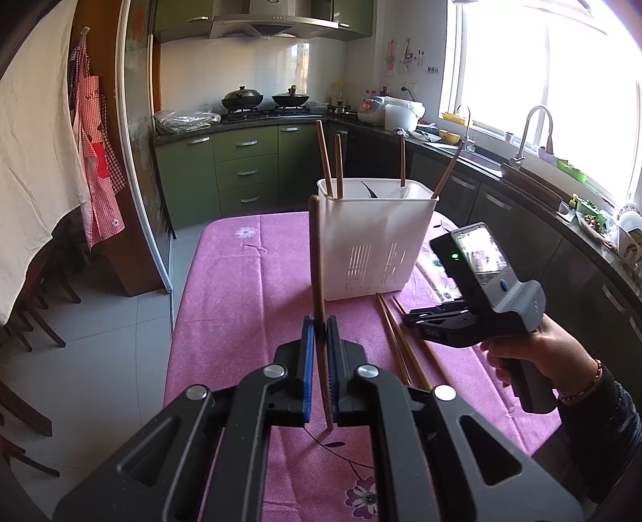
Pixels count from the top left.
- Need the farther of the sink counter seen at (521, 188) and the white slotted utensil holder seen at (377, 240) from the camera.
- Between the sink counter seen at (521, 188) and the white slotted utensil holder seen at (377, 240), the one lying at greater depth is the sink counter.
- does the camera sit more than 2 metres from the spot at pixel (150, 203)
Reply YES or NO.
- NO.
